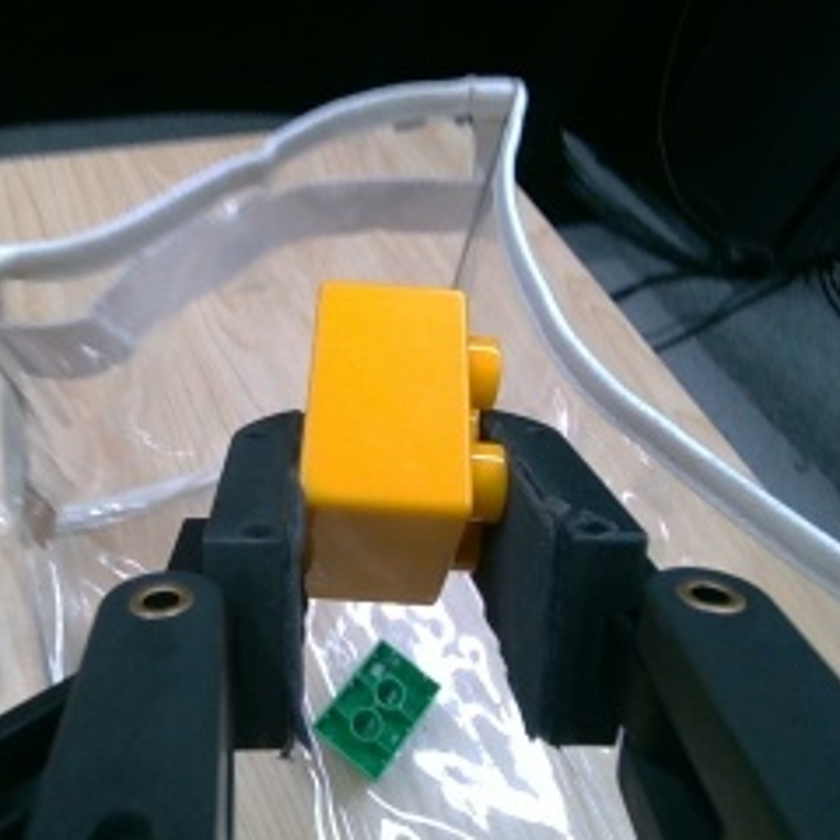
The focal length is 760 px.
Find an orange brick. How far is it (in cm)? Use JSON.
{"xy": [390, 439], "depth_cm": 9.0}
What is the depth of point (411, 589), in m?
0.097
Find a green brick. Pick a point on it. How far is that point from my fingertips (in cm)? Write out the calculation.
Where the fingertips would meet: at (388, 465), depth: about 11.2 cm
Green brick: at (376, 705), depth: about 29.8 cm
Forward = object depth - fingertip depth = 29.8 - 11.2 = 18.6 cm
Right of the fingertips: about 1.0 cm
Down from the fingertips: about 10.5 cm
Total distance = sqrt(forward^2 + right^2 + down^2) = sqrt(18.6^2 + 1.0^2 + 10.5^2) = 21.4 cm
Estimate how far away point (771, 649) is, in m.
0.061
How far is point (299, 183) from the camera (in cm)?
25.3
